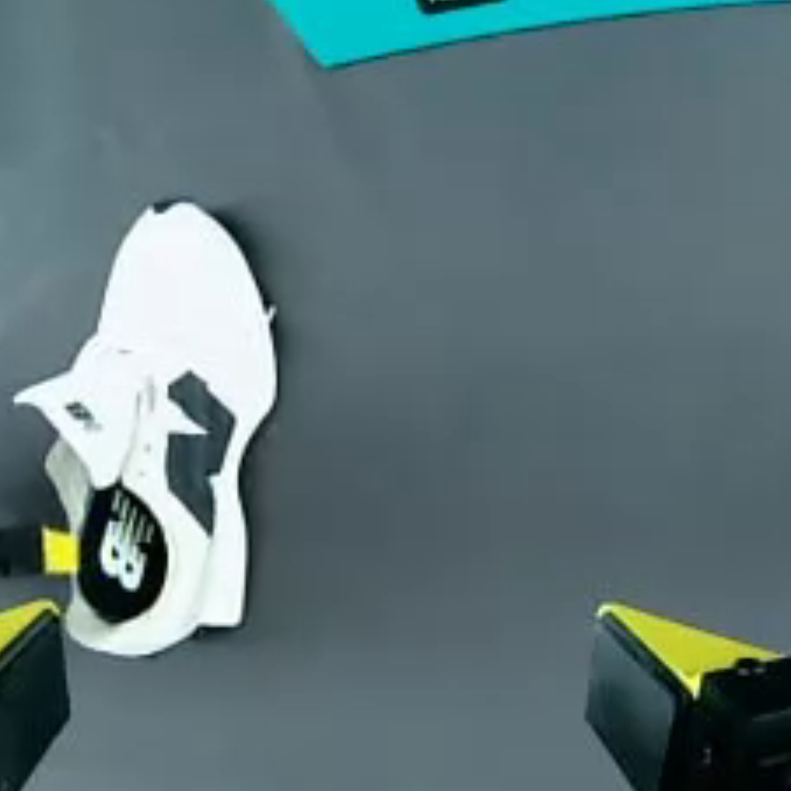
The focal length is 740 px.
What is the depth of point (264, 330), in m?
0.472
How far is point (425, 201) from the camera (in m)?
0.460
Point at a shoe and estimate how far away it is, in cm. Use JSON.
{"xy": [162, 400], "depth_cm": 42.0}
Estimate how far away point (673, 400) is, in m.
0.403
